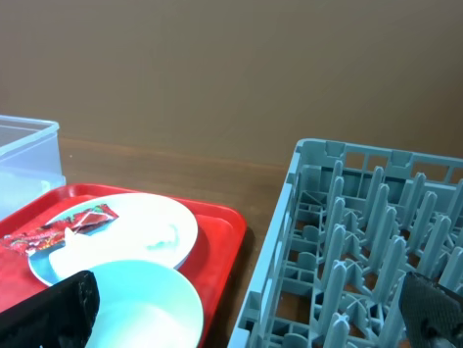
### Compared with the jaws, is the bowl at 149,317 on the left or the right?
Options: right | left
left

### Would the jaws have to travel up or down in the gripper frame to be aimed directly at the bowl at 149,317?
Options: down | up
down

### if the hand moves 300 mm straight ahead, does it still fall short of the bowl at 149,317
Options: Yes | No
No

